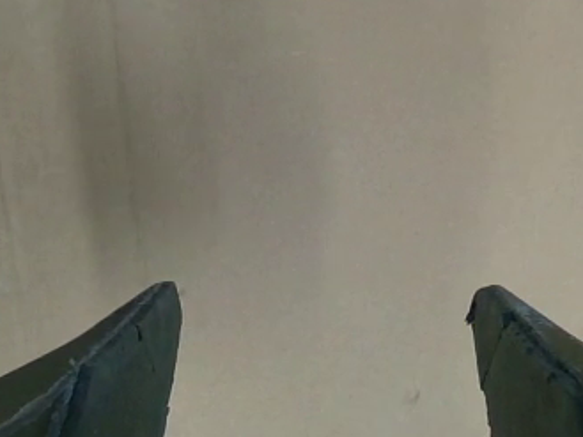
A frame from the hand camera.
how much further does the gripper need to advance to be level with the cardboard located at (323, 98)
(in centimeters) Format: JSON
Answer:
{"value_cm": 8.2}
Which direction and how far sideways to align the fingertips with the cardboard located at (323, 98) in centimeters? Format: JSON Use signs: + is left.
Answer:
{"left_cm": 0.4}
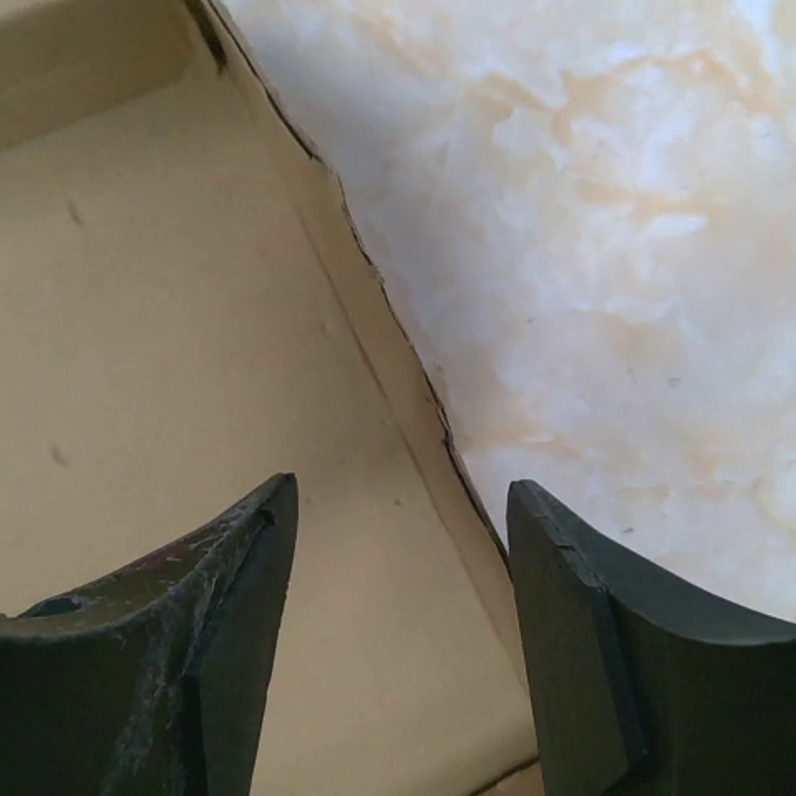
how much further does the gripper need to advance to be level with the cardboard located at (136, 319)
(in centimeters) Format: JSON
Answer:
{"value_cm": 5.3}
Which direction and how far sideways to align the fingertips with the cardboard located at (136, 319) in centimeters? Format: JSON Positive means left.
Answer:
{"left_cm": 7.2}
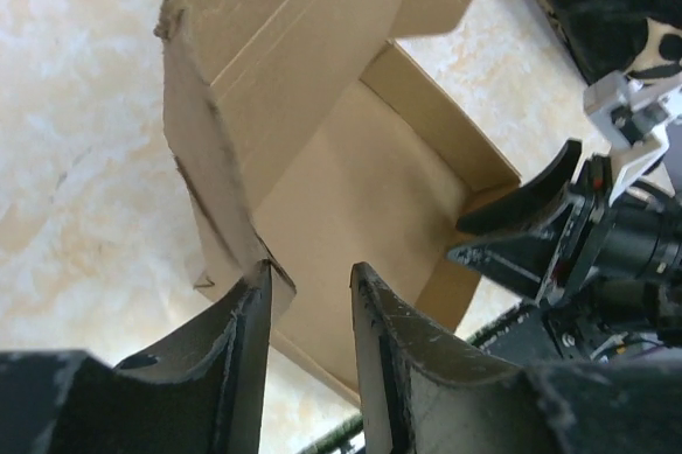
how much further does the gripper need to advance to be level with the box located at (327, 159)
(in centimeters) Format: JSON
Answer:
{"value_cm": 22.8}
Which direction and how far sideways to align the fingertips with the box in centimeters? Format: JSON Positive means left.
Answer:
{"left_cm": -0.9}
